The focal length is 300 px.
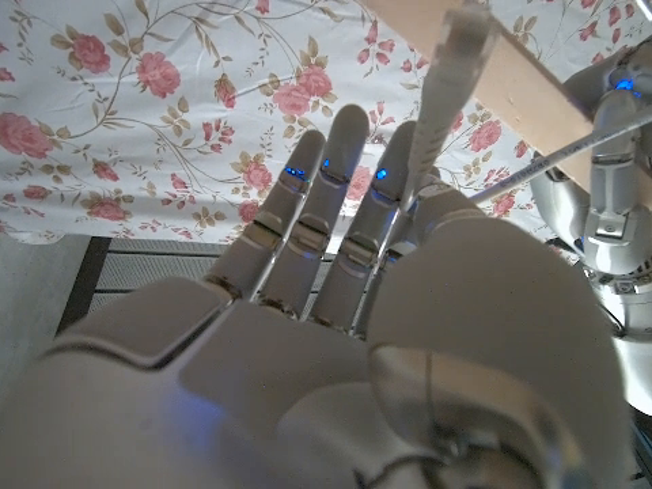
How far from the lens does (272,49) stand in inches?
18.95

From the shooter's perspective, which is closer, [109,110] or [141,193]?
[109,110]

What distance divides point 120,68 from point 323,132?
331 mm

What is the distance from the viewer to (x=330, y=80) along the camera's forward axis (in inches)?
20.40

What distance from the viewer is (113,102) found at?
1.708ft

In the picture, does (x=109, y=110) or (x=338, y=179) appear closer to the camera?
(x=338, y=179)

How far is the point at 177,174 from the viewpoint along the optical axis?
0.616 m

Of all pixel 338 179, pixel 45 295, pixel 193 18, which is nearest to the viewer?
pixel 338 179

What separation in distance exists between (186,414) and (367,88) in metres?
0.562

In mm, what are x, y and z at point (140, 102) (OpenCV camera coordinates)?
(-307, -218, 523)

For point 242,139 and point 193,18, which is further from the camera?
point 242,139

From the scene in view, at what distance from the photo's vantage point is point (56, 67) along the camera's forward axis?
1.577 feet

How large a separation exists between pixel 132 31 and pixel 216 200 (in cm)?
29.9

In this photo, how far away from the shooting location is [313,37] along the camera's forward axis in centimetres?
47.3

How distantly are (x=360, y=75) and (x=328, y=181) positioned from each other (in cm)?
46.3

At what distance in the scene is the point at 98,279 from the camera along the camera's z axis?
1.355 m

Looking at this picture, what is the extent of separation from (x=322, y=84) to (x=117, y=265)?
4.415ft

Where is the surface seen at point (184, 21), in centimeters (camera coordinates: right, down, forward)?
(-20.1, -29.3, 44.9)

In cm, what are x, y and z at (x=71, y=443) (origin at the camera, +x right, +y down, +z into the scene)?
(-3.9, 2.9, 4.8)

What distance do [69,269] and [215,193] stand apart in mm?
1065

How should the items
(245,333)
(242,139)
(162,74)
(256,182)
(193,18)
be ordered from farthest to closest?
(256,182), (242,139), (162,74), (193,18), (245,333)

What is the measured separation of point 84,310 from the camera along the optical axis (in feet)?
4.130

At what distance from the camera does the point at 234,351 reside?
0.064 meters
